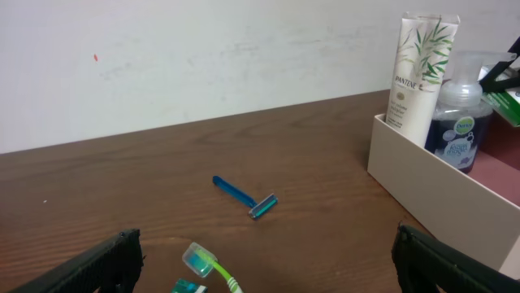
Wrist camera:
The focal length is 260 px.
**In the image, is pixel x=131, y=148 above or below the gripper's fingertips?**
above

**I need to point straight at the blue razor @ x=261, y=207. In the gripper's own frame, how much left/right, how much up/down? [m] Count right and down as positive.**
[-0.001, 0.146]

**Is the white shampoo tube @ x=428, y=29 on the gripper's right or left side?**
right

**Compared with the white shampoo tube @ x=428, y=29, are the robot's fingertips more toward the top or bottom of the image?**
bottom

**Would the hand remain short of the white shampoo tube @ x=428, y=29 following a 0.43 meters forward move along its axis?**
no

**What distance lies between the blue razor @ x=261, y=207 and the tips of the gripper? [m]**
0.246

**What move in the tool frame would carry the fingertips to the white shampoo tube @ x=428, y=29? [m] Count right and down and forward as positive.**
[0.166, -0.062, 0.215]

